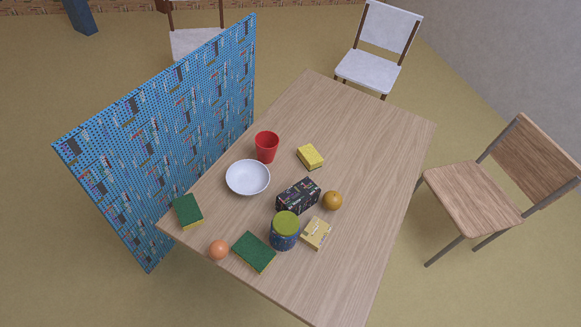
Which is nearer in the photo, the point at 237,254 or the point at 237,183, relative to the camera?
the point at 237,254

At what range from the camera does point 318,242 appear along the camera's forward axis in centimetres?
91.4

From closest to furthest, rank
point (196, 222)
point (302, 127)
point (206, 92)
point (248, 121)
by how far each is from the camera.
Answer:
point (196, 222) → point (302, 127) → point (206, 92) → point (248, 121)

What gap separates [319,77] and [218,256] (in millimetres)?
975

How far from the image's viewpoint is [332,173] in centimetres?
111.7

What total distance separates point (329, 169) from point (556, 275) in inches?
74.86

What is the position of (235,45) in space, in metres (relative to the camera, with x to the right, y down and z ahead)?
(-0.256, -0.546, 1.417)

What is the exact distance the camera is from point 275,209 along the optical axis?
0.993m

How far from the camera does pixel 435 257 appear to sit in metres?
1.788

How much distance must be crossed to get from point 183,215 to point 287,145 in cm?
46.4

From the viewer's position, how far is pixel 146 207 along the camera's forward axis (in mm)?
1383

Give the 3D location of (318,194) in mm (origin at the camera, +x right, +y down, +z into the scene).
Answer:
(88, 101, 985)

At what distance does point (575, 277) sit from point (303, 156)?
83.68 inches

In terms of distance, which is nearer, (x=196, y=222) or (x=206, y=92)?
(x=196, y=222)

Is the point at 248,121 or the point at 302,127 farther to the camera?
the point at 248,121

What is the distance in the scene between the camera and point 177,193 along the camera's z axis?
1.564 m

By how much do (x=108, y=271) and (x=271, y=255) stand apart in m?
1.271

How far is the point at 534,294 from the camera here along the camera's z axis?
6.140 feet

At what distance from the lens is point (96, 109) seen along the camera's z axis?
2.390m

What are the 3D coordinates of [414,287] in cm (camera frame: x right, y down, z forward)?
(73.4, 73.0, 181.4)

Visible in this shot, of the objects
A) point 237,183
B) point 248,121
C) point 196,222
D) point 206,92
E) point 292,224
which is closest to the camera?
point 292,224

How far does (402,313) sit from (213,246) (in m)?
1.351

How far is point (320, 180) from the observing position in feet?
3.585
